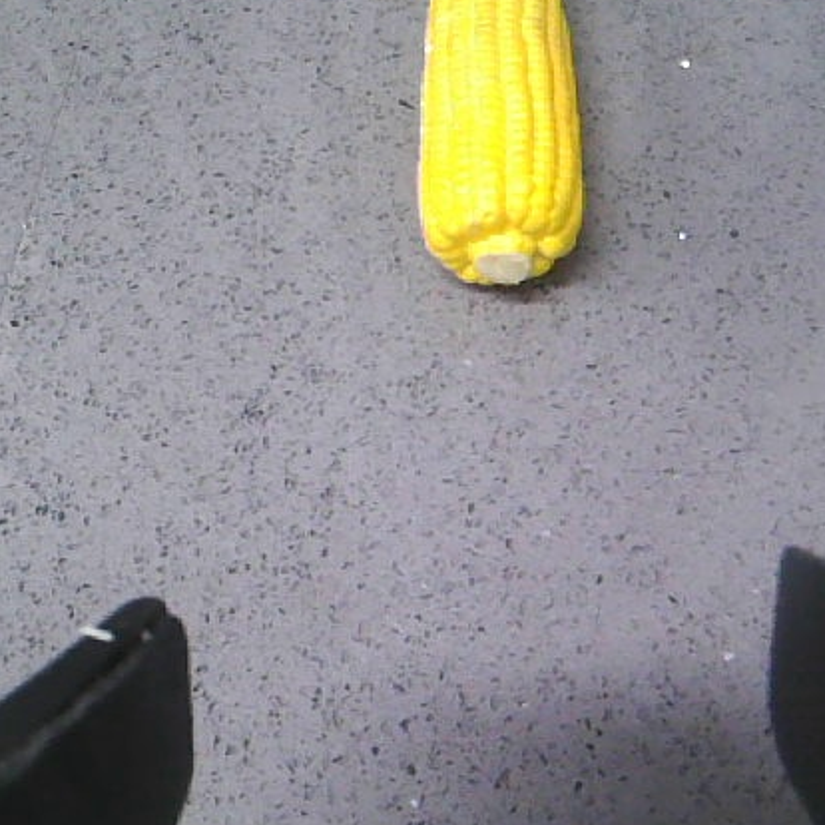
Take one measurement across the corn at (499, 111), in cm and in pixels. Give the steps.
Actual size ≈ 5.0 cm
Edges: (421, 111), (576, 111)
Apparent size = 576 - 421 = 155 px
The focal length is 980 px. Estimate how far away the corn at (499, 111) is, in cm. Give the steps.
Depth = focal length · actual size / apparent size = 980 · 5.0 / 155 = 31.6 cm
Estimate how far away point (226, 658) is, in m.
0.26
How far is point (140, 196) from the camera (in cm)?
33.8
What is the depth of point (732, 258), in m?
0.33
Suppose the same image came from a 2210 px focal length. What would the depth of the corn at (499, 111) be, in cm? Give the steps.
Depth = focal length · actual size / apparent size = 2210 · 5.0 / 155 = 71.3 cm
